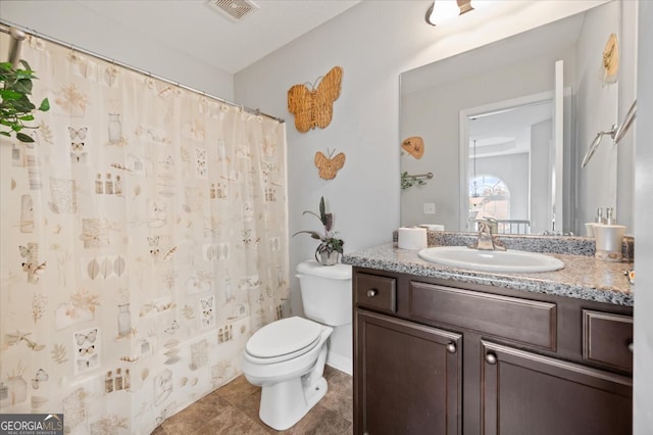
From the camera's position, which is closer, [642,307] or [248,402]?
[642,307]

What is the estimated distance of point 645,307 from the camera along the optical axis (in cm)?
40

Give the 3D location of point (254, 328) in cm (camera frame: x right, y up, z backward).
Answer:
(-51, -79, -191)

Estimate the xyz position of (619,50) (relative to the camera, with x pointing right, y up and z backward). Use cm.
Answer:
(109, 62, -99)

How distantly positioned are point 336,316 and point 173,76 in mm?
2165

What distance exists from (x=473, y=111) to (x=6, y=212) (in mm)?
2083

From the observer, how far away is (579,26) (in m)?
1.12

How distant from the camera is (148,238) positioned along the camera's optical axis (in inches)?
54.8

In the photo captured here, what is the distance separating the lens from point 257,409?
1.50 metres

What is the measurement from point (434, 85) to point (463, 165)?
1.56ft

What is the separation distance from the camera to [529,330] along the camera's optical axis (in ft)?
2.56

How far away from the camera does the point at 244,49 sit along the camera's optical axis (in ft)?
6.91

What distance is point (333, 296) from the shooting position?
5.31ft

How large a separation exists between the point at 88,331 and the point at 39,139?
0.85 meters

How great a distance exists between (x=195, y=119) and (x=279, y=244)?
102 cm

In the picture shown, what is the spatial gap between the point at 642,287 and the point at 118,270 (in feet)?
5.69

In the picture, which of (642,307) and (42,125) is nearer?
(642,307)

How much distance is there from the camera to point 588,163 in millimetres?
1104

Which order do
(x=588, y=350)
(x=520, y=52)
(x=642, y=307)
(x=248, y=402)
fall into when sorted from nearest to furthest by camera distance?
(x=642, y=307) → (x=588, y=350) → (x=520, y=52) → (x=248, y=402)

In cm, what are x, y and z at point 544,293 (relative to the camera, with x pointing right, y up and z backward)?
(61, -21, -75)

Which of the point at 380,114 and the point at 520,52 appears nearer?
the point at 520,52

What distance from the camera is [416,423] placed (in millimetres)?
1000

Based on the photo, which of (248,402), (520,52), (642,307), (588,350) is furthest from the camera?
(248,402)
